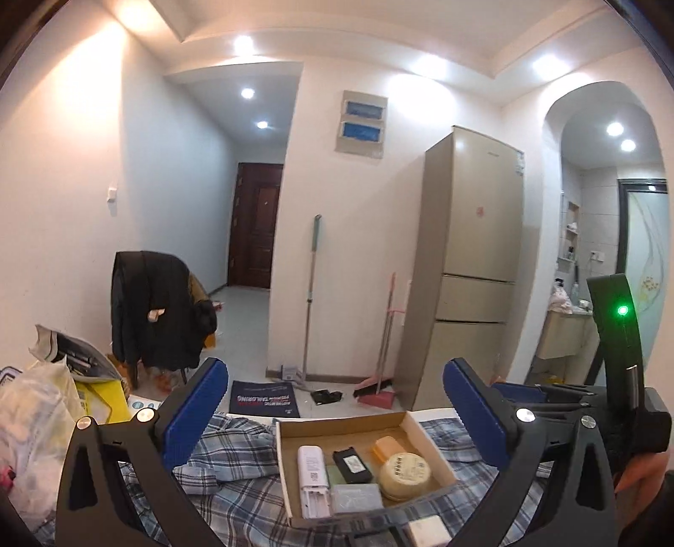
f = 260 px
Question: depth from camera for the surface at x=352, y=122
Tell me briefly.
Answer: Seen from the camera, the surface at x=352, y=122 lies at a depth of 1.56 meters.

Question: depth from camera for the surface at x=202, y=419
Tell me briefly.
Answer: Seen from the camera, the surface at x=202, y=419 lies at a depth of 0.08 meters.

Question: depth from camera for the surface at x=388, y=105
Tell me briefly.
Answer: Seen from the camera, the surface at x=388, y=105 lies at a depth of 1.56 meters.

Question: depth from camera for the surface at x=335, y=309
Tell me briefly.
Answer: Seen from the camera, the surface at x=335, y=309 lies at a depth of 1.74 meters.

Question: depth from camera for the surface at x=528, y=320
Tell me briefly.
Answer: Seen from the camera, the surface at x=528, y=320 lies at a depth of 1.41 meters.

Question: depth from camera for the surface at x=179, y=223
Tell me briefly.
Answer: Seen from the camera, the surface at x=179, y=223 lies at a depth of 2.42 meters.

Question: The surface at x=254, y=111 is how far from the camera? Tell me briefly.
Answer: The surface at x=254, y=111 appears at a camera distance of 2.50 meters.

